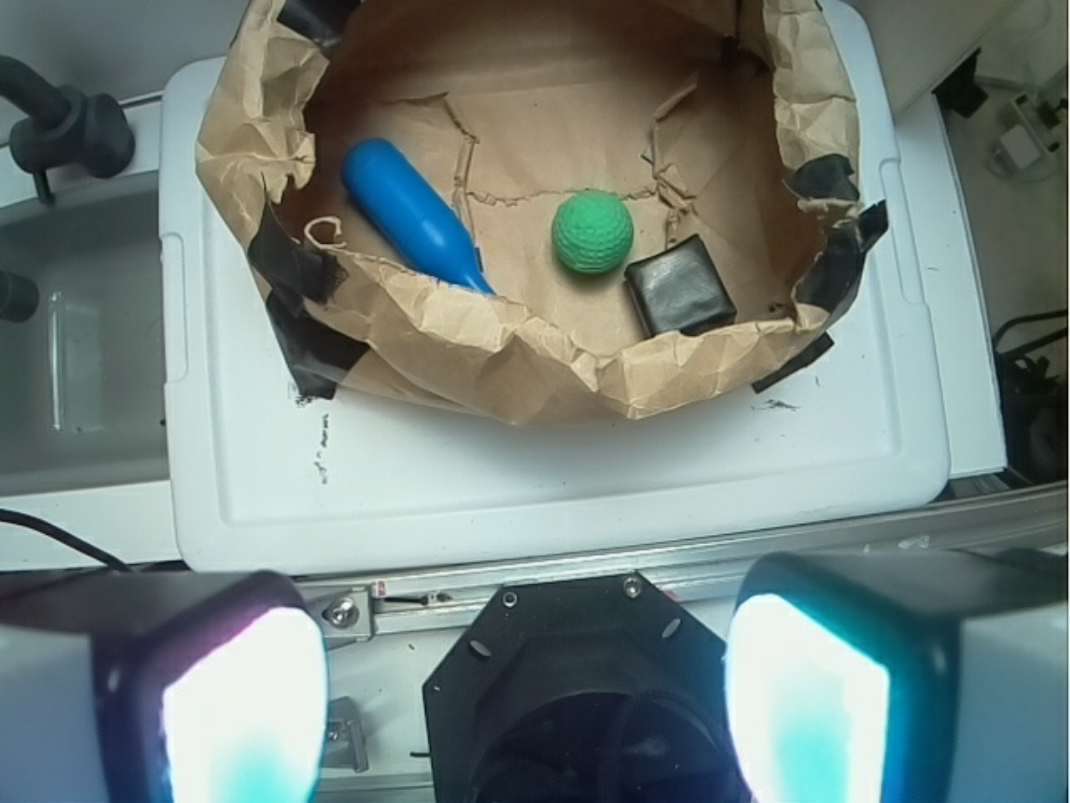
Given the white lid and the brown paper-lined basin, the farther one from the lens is the white lid.
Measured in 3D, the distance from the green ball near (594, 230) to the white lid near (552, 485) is 13 cm.
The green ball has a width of 4 cm.
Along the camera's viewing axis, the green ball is 26 cm out.
